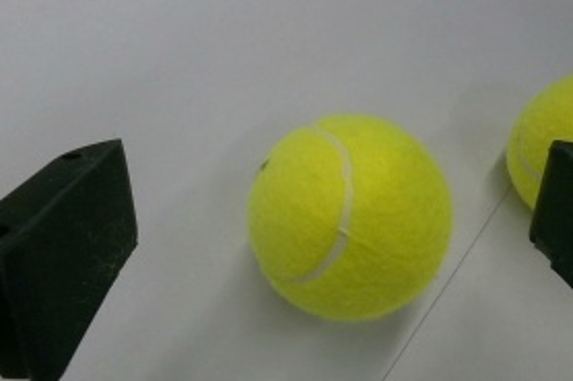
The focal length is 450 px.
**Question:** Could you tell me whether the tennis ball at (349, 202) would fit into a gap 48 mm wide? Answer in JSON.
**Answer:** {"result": false}

